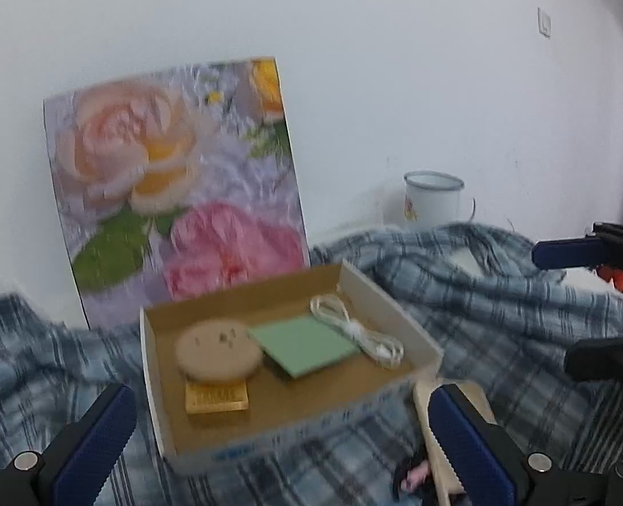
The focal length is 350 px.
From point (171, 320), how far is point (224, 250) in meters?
0.112

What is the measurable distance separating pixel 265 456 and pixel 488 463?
21.3 cm

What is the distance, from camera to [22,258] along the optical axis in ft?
1.197

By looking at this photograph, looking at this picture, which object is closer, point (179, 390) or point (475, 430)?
point (475, 430)

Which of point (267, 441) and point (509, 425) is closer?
point (267, 441)

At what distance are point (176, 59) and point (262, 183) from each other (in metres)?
0.210

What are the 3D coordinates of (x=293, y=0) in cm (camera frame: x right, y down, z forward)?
(-1.9, -38.9, 43.9)

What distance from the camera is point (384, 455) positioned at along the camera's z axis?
0.237 metres

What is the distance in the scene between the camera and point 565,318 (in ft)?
1.205

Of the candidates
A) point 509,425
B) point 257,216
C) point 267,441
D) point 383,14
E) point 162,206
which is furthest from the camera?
point 383,14

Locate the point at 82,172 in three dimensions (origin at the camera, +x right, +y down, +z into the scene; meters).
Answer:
(-0.260, -0.100, 0.337)

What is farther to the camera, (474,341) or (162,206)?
(162,206)

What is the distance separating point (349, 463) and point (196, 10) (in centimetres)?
54.4

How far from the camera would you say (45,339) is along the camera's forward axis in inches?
10.63

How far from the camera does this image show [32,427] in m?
0.214

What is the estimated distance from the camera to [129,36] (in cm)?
34.7

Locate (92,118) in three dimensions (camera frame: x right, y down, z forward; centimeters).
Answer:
(-25.0, -16.5, 33.3)

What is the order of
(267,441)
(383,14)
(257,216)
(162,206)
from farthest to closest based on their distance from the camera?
(383,14) > (257,216) > (162,206) > (267,441)

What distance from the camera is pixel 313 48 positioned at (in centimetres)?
48.8

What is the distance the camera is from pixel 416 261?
0.428 m

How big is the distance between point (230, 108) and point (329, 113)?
0.652ft

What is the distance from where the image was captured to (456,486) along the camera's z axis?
18.9cm

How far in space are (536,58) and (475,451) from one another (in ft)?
3.822
